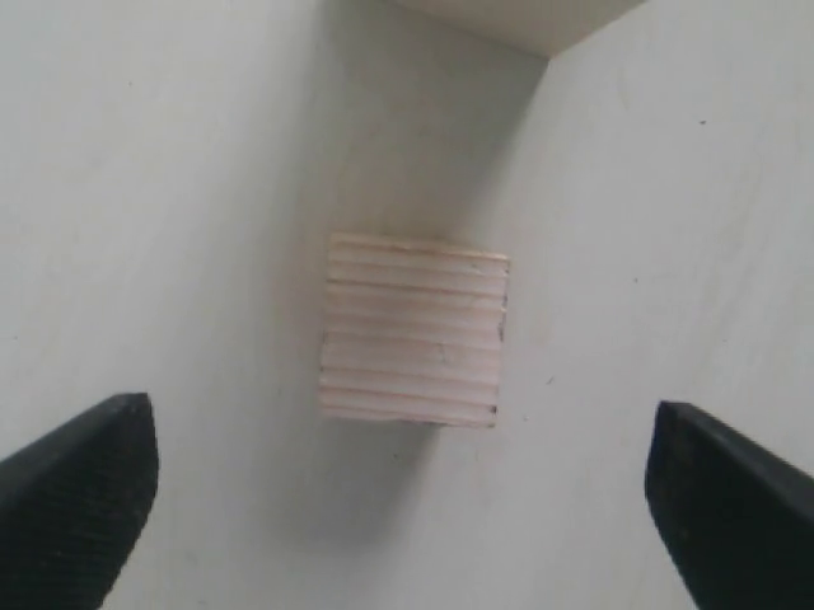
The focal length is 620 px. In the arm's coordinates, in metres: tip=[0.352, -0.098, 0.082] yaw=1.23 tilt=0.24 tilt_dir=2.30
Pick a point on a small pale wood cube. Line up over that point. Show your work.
Small pale wood cube: at (413, 308)
Going straight down, the gripper lands at: (388, 367)
Error right in the picture ≈ 0.007 m
Error up in the picture ≈ 0.016 m
Picture right, in the arm's axes = (cos(yaw), sin(yaw)) = (cos(1.23), sin(1.23)) = (0.334, 0.942)
Picture up, in the arm's axes = (-sin(yaw), cos(yaw)) = (-0.942, 0.334)
Move = error right · picture right + error up · picture up = 0.007 · (0.334, 0.942) + 0.016 · (-0.942, 0.334) = (-0.013, 0.012) m
Target = tip + move = (0.352, -0.098) + (-0.013, 0.012) = (0.339, -0.086) m
Distance to move = √((-0.013)² + 0.012²) = 0.018 m
Lined up already (within 0.02 m)? 0.018 < 0.02, so yes
